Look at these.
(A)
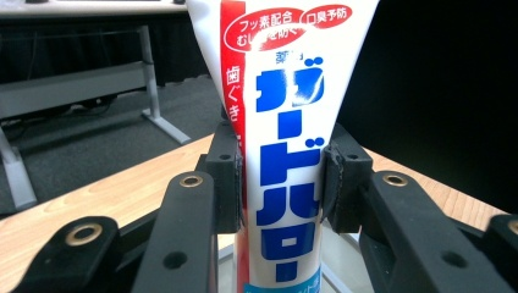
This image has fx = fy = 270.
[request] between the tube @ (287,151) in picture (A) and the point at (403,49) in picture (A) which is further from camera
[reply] the point at (403,49) in picture (A)
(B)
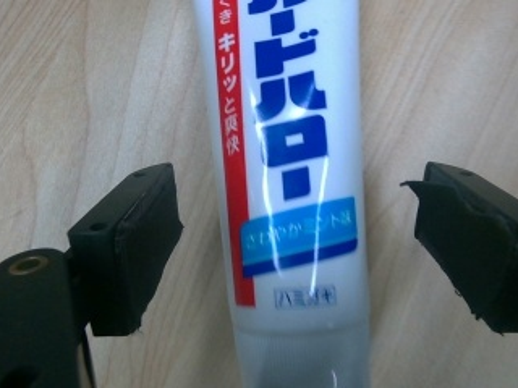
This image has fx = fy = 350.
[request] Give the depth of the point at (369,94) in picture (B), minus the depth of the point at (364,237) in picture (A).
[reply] 4.3 cm
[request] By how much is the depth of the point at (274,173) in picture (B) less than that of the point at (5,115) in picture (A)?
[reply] 114.9 cm
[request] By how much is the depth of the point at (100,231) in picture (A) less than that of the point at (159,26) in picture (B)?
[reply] 6.8 cm
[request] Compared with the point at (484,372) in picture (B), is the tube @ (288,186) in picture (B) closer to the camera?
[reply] yep
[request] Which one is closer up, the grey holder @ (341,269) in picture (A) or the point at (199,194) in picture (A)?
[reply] the point at (199,194) in picture (A)
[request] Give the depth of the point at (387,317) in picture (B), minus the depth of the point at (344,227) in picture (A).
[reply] 3.5 cm
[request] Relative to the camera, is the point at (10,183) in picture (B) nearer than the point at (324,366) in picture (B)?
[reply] nope
